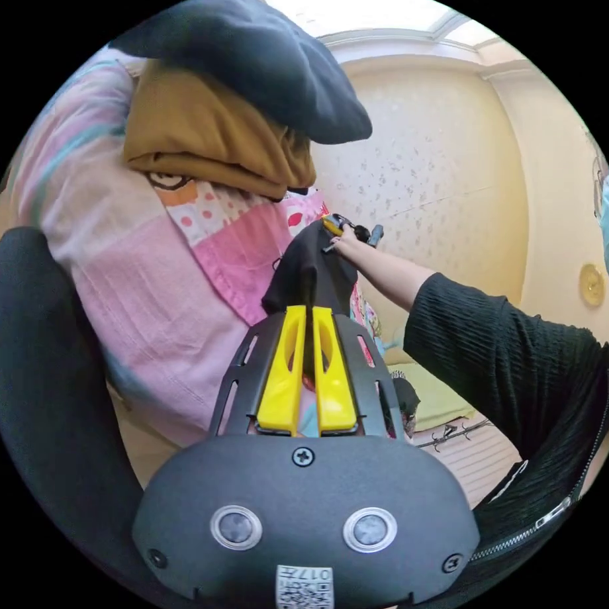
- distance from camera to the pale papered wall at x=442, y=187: 1.4m
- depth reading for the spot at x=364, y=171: 1.5m
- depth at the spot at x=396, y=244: 1.9m
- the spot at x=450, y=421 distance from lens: 2.0m
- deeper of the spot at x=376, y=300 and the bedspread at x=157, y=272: the spot at x=376, y=300
